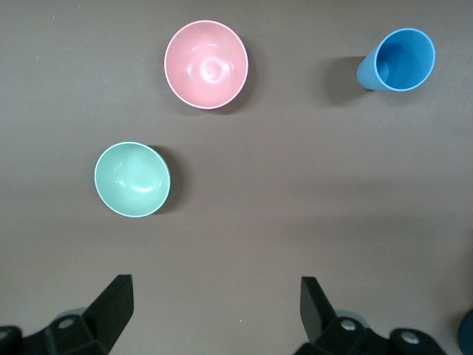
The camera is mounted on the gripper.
(1) For my lab report, what is the width of the pink bowl? Roughly is fine. Tell me briefly.
Solution: I'd put it at 0.14 m.
(2) what depth is the blue cup at
Roughly is fine. Tell me briefly.
Solution: It's 0.46 m away.
(3) The pink bowl is how far from the camera? Roughly is fine. Tell me briefly.
Solution: Its depth is about 0.50 m.
